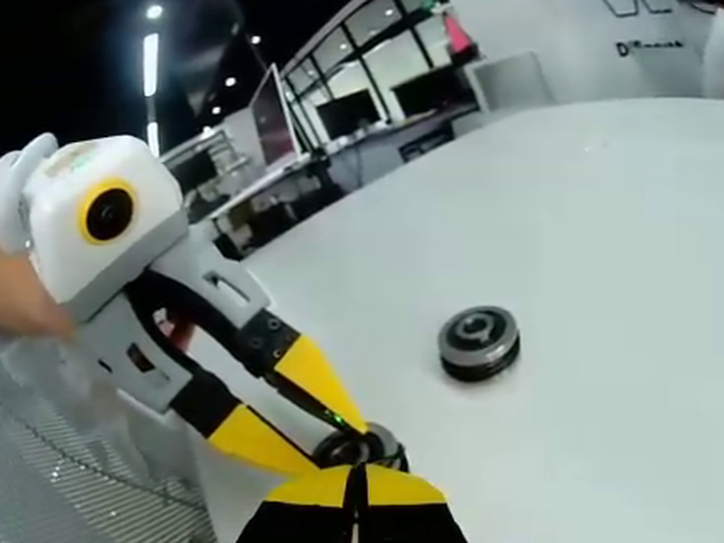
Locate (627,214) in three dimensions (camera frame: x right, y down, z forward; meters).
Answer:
(0.225, -0.052, 0.233)

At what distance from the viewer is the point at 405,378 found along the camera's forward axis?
18.7 centimetres

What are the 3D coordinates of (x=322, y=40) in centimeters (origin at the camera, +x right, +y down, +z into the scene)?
(-45.1, -281.3, 356.7)

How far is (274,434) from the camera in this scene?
0.390 feet

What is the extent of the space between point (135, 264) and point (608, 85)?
8.470ft

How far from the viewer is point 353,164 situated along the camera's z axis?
237.2 cm

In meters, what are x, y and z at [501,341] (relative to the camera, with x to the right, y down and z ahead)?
(0.066, 0.032, 0.153)

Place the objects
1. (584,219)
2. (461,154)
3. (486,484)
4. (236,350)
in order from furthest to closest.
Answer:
(461,154)
(584,219)
(236,350)
(486,484)

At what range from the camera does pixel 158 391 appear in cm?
11.8

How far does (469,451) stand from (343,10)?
420.0 cm

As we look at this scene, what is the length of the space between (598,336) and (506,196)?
0.258m

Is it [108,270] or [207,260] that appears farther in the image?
[207,260]

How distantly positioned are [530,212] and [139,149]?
31.7 centimetres

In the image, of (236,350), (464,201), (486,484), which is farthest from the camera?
(464,201)

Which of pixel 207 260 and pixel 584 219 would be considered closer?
pixel 207 260

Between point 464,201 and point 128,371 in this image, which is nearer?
point 128,371

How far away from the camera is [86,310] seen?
12.0 centimetres

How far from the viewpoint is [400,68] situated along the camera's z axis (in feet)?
10.836

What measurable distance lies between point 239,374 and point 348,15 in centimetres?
414.3

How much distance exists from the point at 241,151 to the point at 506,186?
4.477 meters

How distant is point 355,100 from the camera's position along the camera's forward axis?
8.288 ft

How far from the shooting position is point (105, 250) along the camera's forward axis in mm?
114

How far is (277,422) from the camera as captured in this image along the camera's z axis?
19.3 centimetres
